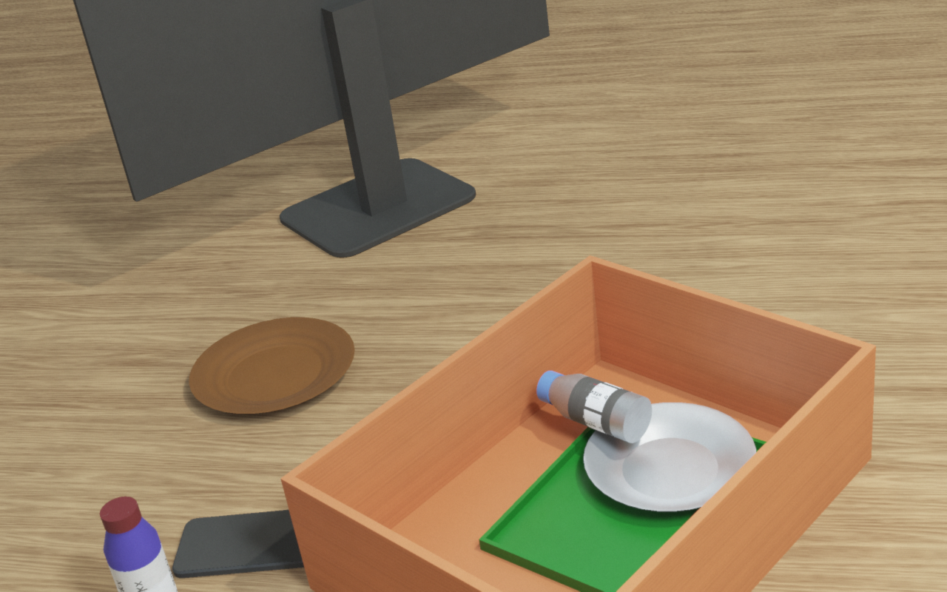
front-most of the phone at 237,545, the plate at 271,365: The phone
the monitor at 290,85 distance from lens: 1.51 m
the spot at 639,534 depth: 1.07 m
